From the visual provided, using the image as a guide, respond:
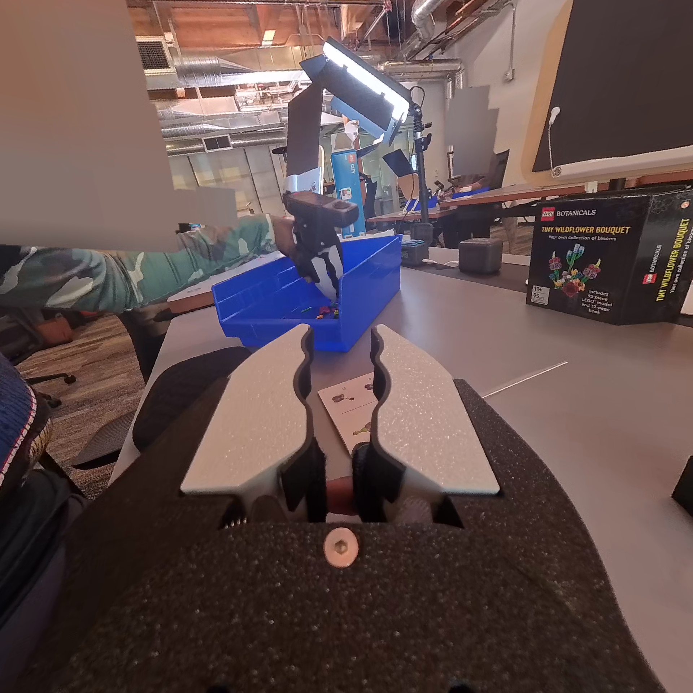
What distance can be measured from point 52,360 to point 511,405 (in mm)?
4205

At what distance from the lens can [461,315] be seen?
1.392 ft

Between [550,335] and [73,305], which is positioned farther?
[73,305]

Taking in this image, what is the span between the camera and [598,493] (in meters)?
0.17

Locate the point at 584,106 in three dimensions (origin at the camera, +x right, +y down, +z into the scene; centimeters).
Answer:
(31.3, -31.6, 38.3)

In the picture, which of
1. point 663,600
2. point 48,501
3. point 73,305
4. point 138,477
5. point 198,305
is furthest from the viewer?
point 198,305

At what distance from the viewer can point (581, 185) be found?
1389mm

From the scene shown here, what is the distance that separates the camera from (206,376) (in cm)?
35.7

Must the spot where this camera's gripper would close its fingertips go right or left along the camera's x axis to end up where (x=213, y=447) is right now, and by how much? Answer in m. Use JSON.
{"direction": "left", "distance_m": 0.031}

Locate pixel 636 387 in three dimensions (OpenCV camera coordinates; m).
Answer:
(0.241, 0.034, 0.242)

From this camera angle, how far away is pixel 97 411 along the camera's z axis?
73.44 inches

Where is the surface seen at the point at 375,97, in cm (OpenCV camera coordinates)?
(8.2, -69.1, 80.7)

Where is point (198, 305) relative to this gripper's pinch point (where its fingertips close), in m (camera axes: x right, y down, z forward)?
(-0.371, -0.094, 0.588)

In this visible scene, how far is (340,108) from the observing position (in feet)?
3.02

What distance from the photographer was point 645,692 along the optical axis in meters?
0.04

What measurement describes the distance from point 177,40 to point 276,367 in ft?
18.60

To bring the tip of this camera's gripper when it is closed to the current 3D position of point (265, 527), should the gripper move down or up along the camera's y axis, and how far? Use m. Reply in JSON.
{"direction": "down", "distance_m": 0.041}

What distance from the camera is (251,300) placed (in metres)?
0.47

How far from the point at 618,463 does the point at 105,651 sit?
25.6cm

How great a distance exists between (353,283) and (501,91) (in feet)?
19.34

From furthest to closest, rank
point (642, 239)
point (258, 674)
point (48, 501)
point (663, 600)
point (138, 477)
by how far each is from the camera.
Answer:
point (642, 239) > point (48, 501) > point (663, 600) > point (138, 477) > point (258, 674)

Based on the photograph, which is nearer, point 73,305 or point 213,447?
point 213,447

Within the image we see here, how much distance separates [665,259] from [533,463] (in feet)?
1.21

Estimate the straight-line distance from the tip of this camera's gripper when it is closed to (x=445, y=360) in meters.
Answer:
0.22

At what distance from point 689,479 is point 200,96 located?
6.99 meters

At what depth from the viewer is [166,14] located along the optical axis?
3330 millimetres

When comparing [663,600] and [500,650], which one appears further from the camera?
[663,600]
